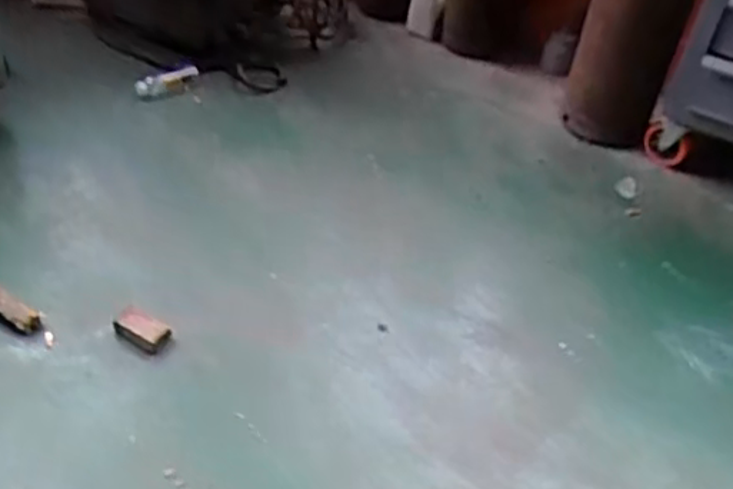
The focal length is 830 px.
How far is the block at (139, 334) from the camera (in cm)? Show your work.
Edges: (119, 313), (166, 344)
Real size ≈ 11.4 cm
Size in the image = √((166 − 119)² + (344 − 313)²) = 56 px
Depth = focal length × real size / size in the image = 830 × 11.4 / 56 = 169.0 cm
